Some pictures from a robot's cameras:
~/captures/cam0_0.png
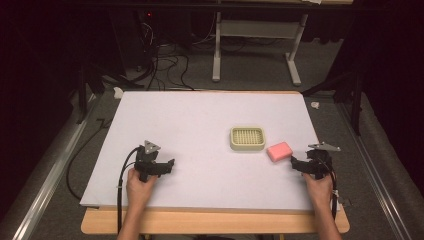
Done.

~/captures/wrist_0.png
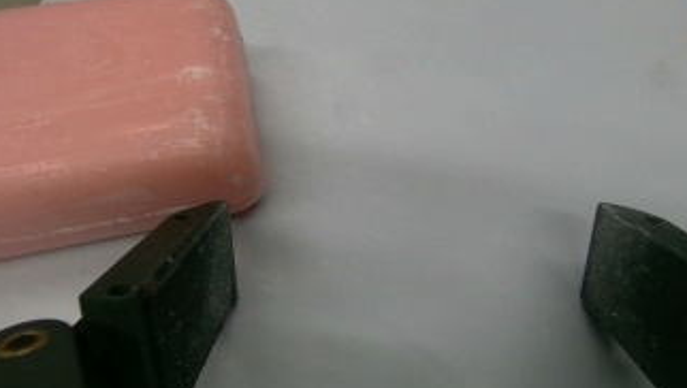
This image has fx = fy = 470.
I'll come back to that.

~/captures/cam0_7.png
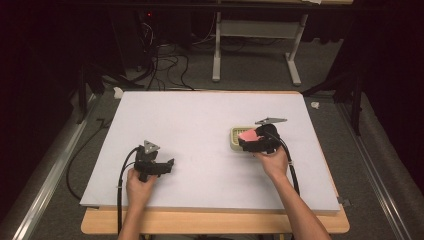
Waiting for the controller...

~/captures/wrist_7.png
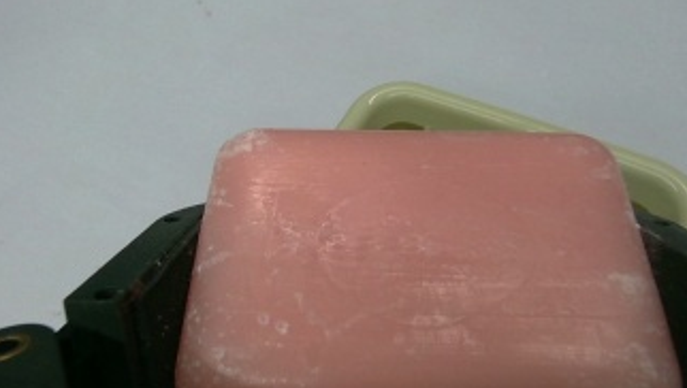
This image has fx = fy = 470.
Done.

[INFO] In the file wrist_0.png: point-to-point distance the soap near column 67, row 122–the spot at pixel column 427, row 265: 79 mm.
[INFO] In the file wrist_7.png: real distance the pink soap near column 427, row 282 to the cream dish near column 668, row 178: 115 mm.
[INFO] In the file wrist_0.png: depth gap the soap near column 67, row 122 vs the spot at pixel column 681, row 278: 26 mm.
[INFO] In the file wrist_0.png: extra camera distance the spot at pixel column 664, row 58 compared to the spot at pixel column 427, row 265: 27 mm.
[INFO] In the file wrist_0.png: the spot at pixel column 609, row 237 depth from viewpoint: 81 mm.
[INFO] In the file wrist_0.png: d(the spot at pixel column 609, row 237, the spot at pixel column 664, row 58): 85 mm.
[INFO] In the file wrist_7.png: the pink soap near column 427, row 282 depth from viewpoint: 67 mm.
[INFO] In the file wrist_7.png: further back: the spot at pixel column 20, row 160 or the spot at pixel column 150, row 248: The spot at pixel column 20, row 160.
